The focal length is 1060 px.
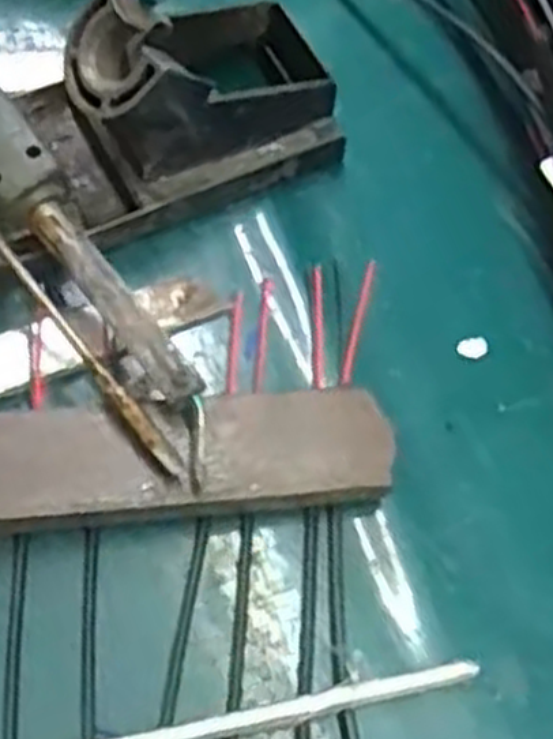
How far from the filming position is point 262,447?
13.12 inches

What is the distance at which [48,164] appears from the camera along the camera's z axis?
34.0cm

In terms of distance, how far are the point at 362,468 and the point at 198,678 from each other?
0.080 m

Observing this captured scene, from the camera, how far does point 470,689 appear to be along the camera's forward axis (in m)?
0.331

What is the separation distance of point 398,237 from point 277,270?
0.050 m

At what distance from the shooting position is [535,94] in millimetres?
410

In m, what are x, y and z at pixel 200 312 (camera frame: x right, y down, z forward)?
(-0.027, -0.020, 0.369)

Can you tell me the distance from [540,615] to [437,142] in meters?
0.182

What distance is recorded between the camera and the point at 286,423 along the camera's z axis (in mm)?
339

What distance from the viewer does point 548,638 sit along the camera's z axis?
342 mm

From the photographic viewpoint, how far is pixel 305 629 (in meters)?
0.333

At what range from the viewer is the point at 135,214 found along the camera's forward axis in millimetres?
370

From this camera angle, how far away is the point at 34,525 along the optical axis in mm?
326

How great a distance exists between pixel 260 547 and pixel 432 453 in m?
0.066

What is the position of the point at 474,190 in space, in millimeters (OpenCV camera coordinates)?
(74, -68, 413)

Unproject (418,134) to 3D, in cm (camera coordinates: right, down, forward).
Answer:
(5.5, -9.2, 42.3)
